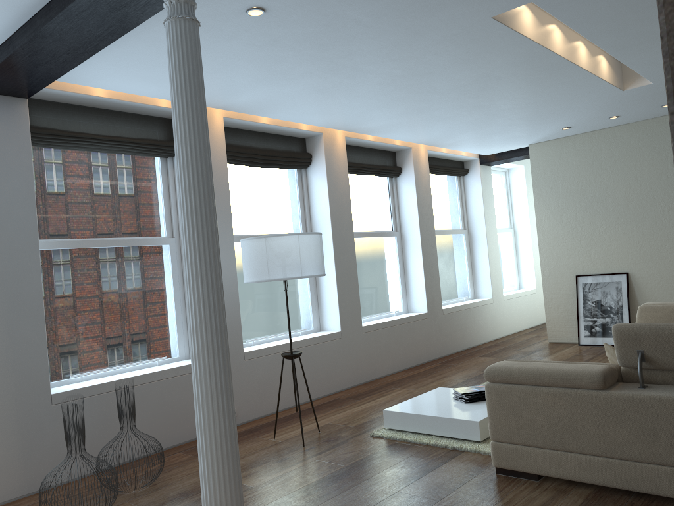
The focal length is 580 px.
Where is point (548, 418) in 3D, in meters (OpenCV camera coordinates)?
(1.27, 0.99, 3.50)

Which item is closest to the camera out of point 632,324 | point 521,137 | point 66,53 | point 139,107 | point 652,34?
point 632,324

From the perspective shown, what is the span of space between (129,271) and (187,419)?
4.64 ft

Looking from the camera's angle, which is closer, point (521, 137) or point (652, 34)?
point (652, 34)

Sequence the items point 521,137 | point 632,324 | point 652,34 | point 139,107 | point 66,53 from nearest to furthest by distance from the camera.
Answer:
point 632,324 → point 66,53 → point 652,34 → point 139,107 → point 521,137

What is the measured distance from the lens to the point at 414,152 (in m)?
8.26

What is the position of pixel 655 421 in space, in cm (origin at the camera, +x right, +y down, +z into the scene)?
(170, 90, 312)

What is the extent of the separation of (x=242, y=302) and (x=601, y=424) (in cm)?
383

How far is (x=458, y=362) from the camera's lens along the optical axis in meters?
7.82

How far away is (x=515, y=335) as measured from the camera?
9.82 metres

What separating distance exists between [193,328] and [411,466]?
2.18 m

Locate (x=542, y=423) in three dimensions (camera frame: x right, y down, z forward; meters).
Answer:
(1.24, 1.03, 3.53)

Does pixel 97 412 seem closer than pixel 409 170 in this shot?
Yes

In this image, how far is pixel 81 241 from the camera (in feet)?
16.2

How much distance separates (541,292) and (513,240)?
113cm

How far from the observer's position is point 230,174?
623 cm

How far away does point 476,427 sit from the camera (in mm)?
4356

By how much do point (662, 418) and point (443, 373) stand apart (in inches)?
164

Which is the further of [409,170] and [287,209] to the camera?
[409,170]

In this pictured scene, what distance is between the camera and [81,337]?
4.88 metres

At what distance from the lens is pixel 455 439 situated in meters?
4.49

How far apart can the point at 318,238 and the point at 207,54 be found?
166 cm

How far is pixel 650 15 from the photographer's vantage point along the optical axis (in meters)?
4.14
